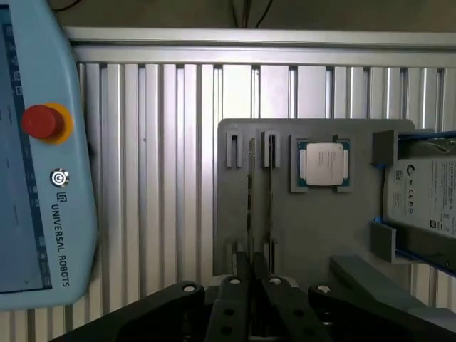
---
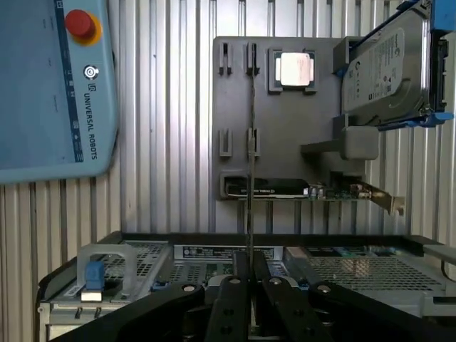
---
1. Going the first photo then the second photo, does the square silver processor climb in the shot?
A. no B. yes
B
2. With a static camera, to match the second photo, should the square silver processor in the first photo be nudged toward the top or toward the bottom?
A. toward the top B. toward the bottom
A
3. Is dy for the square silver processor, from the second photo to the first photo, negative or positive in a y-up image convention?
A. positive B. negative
B
